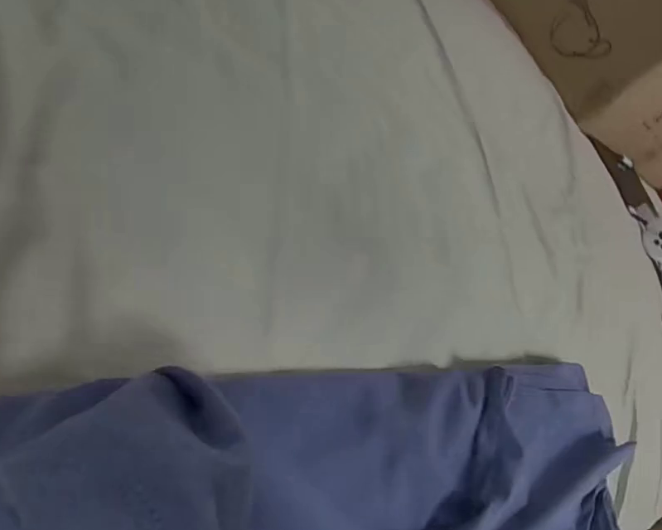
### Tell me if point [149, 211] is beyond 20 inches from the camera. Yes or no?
no

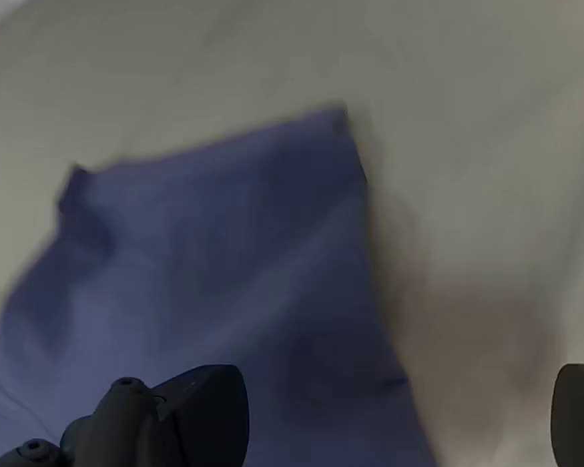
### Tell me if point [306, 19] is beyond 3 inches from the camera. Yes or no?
yes

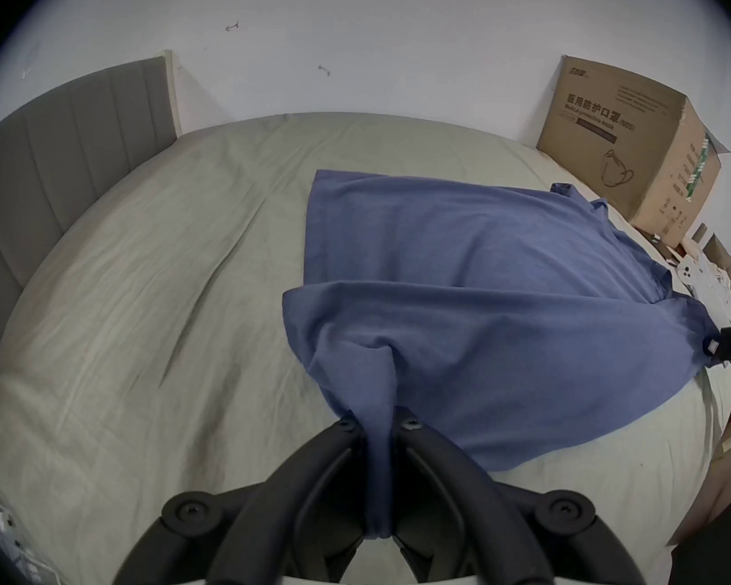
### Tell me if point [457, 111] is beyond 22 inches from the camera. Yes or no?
yes

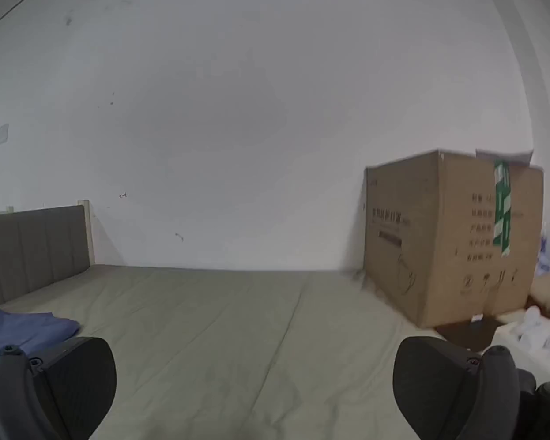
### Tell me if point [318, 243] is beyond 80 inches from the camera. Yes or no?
no

